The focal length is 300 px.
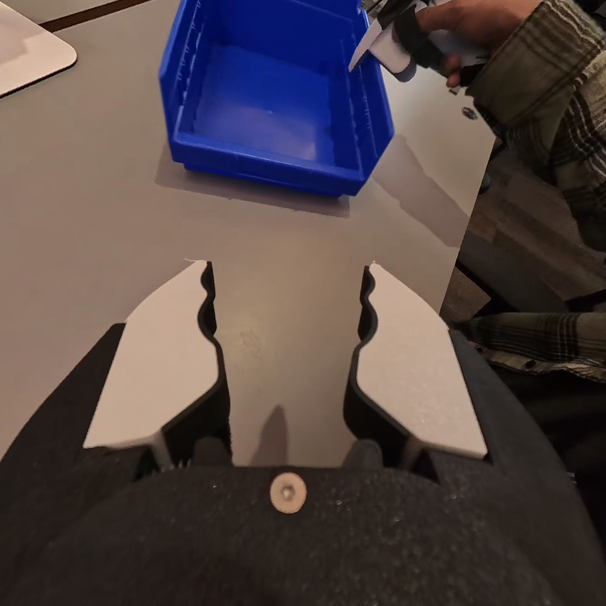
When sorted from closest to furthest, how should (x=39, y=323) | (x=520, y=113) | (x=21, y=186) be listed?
(x=39, y=323) < (x=21, y=186) < (x=520, y=113)

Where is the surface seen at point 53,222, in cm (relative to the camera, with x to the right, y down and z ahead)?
(-22.5, -7.4, 25.8)

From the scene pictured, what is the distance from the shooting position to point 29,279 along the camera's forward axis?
23.6 centimetres

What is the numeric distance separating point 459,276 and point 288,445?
1.430 meters

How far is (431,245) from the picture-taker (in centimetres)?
38.7

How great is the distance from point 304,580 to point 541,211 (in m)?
2.391

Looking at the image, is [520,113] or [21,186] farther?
[520,113]

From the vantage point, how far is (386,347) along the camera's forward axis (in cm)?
8.5

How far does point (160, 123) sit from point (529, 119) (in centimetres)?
39.8

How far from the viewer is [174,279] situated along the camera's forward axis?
0.106m

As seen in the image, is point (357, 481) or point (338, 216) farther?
point (338, 216)

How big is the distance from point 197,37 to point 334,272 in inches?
12.55

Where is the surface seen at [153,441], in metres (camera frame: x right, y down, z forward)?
(-0.030, 0.027, 0.061)

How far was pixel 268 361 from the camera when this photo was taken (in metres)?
0.269

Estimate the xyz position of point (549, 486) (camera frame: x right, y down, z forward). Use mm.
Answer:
(45, 33, 59)

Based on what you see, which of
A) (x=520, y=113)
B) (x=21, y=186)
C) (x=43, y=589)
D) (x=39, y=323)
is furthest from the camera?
(x=520, y=113)

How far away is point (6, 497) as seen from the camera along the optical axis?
5.1cm

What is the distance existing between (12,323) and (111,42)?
0.385 metres

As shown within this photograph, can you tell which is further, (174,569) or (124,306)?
(124,306)

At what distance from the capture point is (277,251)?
31.6 cm

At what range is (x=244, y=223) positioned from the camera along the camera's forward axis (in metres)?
0.318

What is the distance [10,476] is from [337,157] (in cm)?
41.7

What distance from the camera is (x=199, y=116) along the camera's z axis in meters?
0.356
